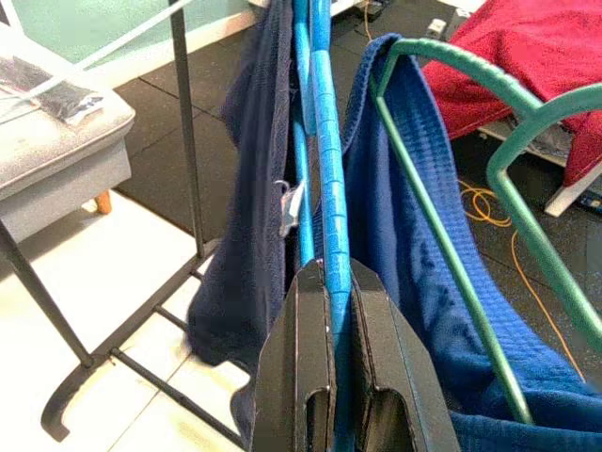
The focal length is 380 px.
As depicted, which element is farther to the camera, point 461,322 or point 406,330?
point 461,322

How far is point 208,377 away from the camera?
2.715 feet

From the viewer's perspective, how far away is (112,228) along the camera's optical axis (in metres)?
1.029

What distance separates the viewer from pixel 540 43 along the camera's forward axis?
3.334 ft

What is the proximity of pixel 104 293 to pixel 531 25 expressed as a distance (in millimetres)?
1354

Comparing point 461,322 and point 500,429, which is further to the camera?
point 461,322

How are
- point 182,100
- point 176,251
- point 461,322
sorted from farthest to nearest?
point 176,251
point 182,100
point 461,322

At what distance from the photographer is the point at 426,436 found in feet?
0.194

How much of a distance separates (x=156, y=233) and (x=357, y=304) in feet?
3.425

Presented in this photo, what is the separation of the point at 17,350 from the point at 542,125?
100.5 centimetres

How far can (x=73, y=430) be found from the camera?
0.729m

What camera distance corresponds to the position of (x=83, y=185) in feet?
2.776

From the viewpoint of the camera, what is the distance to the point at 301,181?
146mm

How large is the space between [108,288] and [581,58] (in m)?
1.333

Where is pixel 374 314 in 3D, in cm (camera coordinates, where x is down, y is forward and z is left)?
(1.9, 7.6, -1.5)

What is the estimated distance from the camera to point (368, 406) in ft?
0.218

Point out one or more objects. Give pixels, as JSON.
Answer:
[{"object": "blue hanger", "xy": [320, 141]}]

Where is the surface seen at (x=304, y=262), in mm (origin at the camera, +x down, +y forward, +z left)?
(14, 122, -2)
